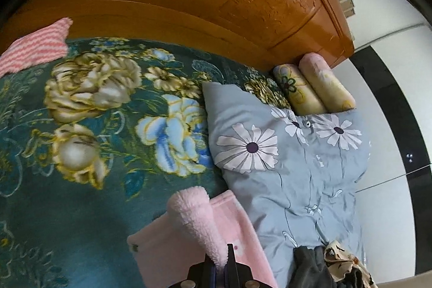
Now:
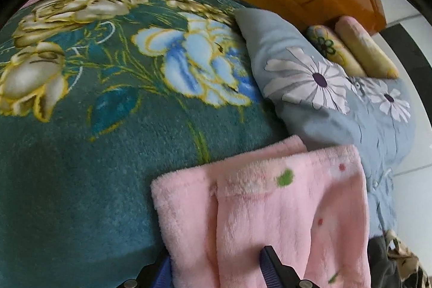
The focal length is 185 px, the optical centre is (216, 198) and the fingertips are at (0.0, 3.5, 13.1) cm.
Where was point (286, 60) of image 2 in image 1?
[230, 137]
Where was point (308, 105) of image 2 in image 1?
[237, 171]
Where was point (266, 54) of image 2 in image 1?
[218, 132]
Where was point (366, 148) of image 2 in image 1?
[288, 187]
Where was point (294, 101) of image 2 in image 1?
[230, 169]
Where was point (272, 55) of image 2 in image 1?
[221, 132]
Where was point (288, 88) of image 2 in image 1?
[228, 159]
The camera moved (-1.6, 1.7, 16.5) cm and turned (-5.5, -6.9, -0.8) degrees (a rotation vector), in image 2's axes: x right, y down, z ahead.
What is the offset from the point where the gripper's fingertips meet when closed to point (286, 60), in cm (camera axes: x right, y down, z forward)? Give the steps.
Same point in image 1: (230, 137)
Lens distortion: too large to triangulate
Depth: about 16.9 cm
Right of the camera: about 8.8 cm
Down from the camera: about -17.1 cm
From the fingertips = (right, down, depth) - fingertips = (8.8, -17.1, 16.9) - (0.0, 3.5, 13.1) = (8.8, -20.6, 3.8) cm
If I closed now, would that point be between the fingertips? no
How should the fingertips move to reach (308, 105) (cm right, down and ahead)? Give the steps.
Same point in image 1: (237, 171)
Lens distortion: too large to triangulate
Depth: about 16.2 cm
Right of the camera: about 9.9 cm
Down from the camera: about -10.0 cm
From the fingertips = (right, down, depth) - fingertips = (9.9, -10.0, 16.2) - (0.0, 3.5, 13.1) = (9.9, -13.5, 3.1) cm
If I closed now, would that point be between the fingertips? no
